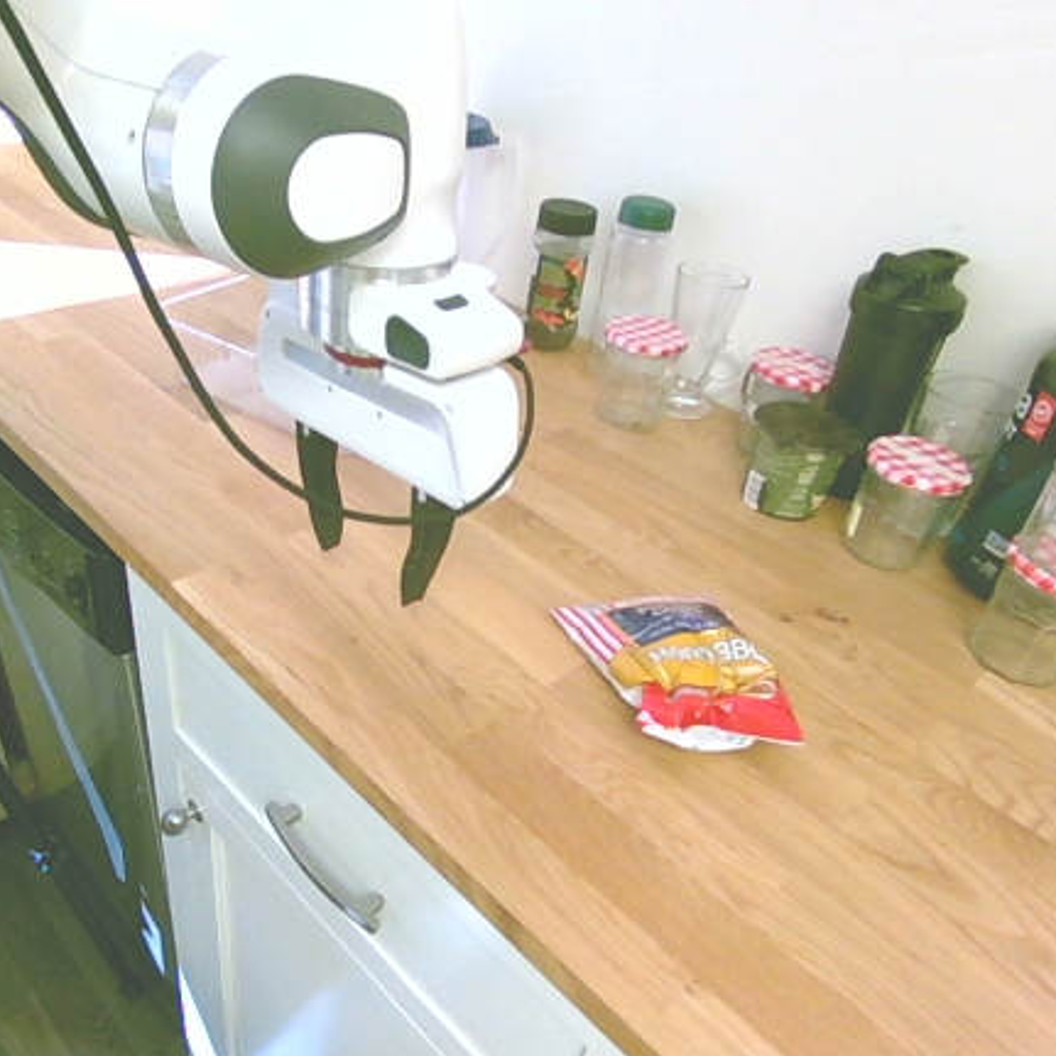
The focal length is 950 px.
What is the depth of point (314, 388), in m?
0.595
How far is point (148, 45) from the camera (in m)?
0.429
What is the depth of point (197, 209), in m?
0.414
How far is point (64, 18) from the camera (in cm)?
41.9
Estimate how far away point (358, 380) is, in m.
0.566
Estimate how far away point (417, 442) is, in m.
0.545
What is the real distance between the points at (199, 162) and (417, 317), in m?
0.134
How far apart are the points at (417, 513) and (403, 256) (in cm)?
15.3
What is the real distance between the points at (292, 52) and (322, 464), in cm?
27.2
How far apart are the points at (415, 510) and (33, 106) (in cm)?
28.3
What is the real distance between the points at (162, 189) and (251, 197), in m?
0.051
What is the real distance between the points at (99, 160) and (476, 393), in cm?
21.0
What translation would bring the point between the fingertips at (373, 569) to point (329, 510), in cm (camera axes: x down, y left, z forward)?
-4.1, 3.1, 0.1
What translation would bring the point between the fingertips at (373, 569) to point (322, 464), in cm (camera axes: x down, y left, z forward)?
-7.0, 3.2, -2.3
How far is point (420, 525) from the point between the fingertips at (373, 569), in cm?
8.4
